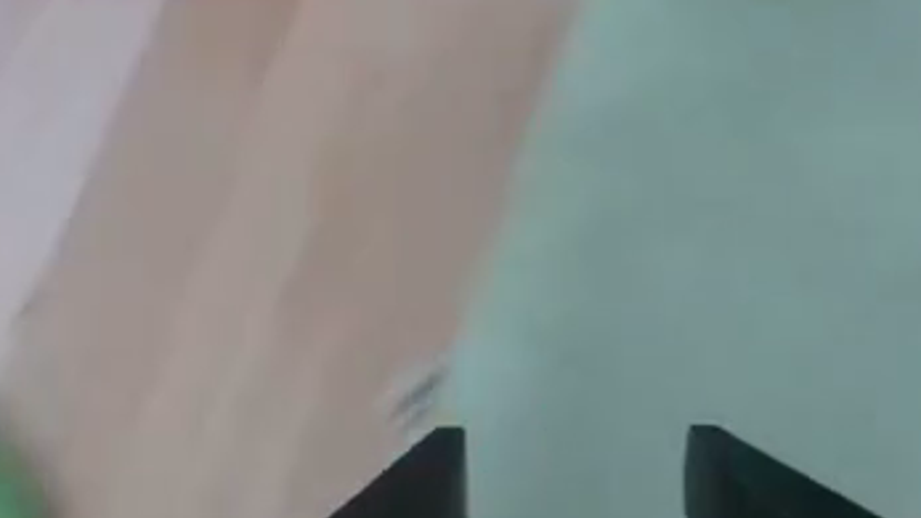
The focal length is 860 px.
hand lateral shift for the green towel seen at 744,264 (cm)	right 4.5
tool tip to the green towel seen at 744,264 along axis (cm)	9.0
